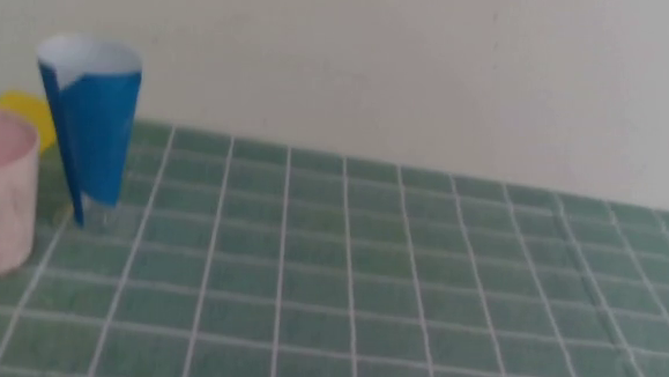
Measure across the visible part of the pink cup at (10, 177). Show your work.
True size ≈ 9.5 cm
Opposite edges: (10, 112), (10, 270)
Apparent size = 270 - 112 = 158 px
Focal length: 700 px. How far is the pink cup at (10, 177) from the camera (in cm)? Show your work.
Distance from the camera = focal length × true size / apparent size = 700 × 9.5 / 158 = 42.1 cm
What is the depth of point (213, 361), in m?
0.408
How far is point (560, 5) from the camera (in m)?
0.552
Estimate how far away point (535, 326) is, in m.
0.497
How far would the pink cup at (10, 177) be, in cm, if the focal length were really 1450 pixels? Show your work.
Distance from the camera = focal length × true size / apparent size = 1450 × 9.5 / 158 = 87.2 cm
